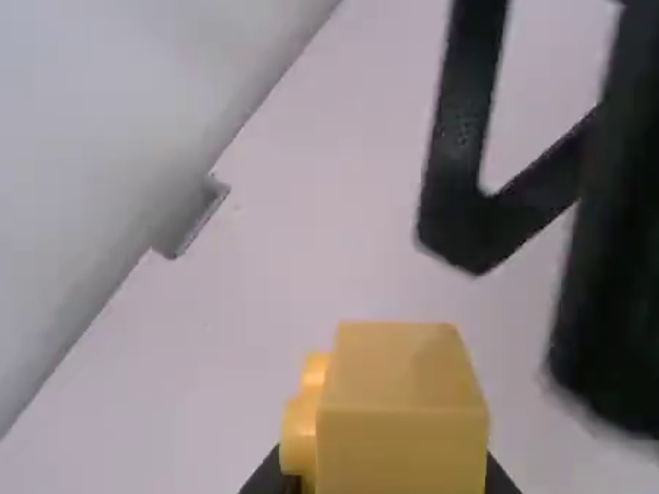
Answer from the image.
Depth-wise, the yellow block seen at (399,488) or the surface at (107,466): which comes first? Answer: yellow block seen at (399,488)
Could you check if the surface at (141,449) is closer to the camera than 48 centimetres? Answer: yes
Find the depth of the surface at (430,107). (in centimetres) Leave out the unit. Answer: 37.1
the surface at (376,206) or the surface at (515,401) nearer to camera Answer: surface at (515,401)
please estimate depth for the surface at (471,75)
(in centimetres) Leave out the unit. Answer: 9.6
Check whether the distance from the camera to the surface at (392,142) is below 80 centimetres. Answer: yes
